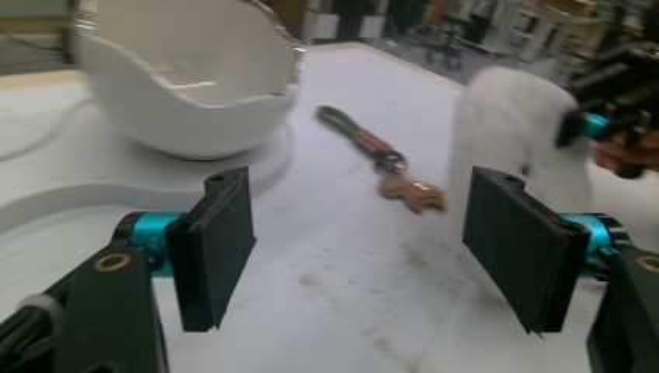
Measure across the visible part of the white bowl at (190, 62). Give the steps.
Real span ≈ 12.2 cm
Opposite edges: (89, 80), (297, 80)
Span in the image = 297 - 89 = 208 px
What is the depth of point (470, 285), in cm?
21.7
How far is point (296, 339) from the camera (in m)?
0.16
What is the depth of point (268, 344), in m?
0.16
